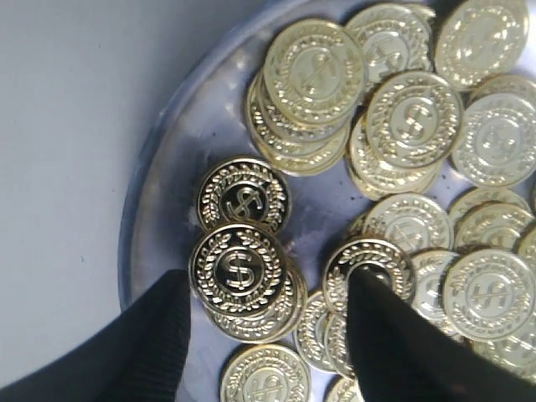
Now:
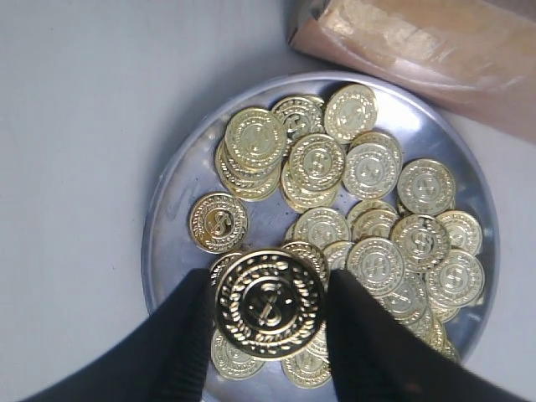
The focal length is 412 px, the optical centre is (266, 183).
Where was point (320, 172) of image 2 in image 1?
[416, 138]
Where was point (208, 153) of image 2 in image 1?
[235, 93]
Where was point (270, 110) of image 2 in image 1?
[343, 25]
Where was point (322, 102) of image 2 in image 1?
[433, 17]
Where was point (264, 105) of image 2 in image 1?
[334, 15]
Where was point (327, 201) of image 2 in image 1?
[420, 184]
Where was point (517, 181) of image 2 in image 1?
out of view
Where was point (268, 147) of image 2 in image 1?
[334, 90]
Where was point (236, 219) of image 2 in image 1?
[271, 200]
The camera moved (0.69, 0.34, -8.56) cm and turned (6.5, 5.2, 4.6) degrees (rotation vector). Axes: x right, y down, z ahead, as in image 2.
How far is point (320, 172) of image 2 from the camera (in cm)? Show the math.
In image 1: (416, 138)
Lens distortion: small
Without the rotation = (416, 138) rotated by (-6.5, -5.2, -4.6) degrees = (372, 176)
Parallax in x = 372 − 320 = 52 px
Pixels from centre = 372 − 266 = 106 px
Depth = (focal length × move right − pixels from centre × move ahead) / parallax = (412 × 0.69 − 106 × (-8.56)) / 52 = (284.28 − (-907.36)) / 52 = 1191.64 / 52 = 22.9 cm
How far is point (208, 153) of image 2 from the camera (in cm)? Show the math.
In image 1: (235, 93)
Lens distortion: small
Without the rotation = (235, 93) rotated by (-6.5, -5.2, -4.6) degrees = (193, 144)
Parallax in x = 193 − 208 = -15 px
Pixels from centre = 193 − 266 = -73 px
Depth = (focal length × move right − pixels from centre × move ahead) / parallax = (412 × 0.69 − (-73) × (-8.56)) / (-15) = (284.28 − 624.88) / (-15) = -340.6 / (-15) = 22.7 cm
